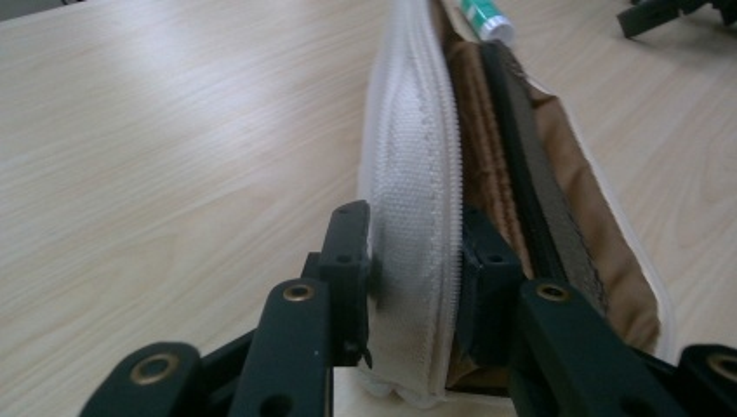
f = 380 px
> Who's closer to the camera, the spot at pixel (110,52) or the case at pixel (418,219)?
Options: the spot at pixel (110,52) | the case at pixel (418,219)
the case at pixel (418,219)
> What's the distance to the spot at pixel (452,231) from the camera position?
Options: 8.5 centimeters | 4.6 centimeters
8.5 centimeters
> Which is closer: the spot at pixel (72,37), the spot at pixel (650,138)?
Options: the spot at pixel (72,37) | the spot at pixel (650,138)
the spot at pixel (650,138)
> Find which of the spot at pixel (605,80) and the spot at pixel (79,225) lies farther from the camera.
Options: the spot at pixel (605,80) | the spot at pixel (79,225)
the spot at pixel (605,80)
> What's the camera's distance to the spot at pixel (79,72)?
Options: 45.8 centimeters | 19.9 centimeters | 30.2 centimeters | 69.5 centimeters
30.2 centimeters
